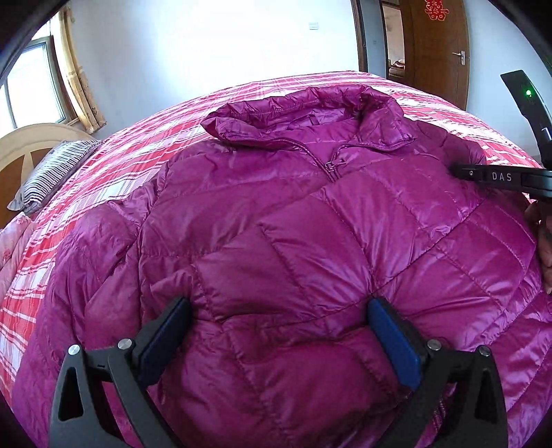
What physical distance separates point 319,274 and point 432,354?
6.5 cm

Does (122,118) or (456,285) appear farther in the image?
(122,118)

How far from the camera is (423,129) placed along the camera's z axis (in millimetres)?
213

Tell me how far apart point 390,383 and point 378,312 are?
0.04m

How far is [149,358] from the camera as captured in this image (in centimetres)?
6.0

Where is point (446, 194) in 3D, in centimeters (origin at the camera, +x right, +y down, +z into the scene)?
(12.7, -3.2, 12.0)

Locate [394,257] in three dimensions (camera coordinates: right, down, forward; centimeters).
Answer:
(6.3, 1.1, 10.2)

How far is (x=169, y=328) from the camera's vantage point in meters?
0.08

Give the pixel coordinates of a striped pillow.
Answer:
[51,172]

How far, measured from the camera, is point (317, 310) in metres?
0.09

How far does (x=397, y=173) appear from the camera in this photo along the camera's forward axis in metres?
0.14

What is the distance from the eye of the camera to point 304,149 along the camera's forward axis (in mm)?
193

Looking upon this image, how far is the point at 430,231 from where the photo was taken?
105 millimetres

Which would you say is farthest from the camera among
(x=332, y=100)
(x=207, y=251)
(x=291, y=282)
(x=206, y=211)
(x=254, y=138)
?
(x=332, y=100)

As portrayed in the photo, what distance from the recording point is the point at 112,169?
0.36m

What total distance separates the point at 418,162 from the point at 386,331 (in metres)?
0.16

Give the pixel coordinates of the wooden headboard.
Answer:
[20, 145]

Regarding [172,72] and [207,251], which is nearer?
[207,251]

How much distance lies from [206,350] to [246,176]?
139 millimetres
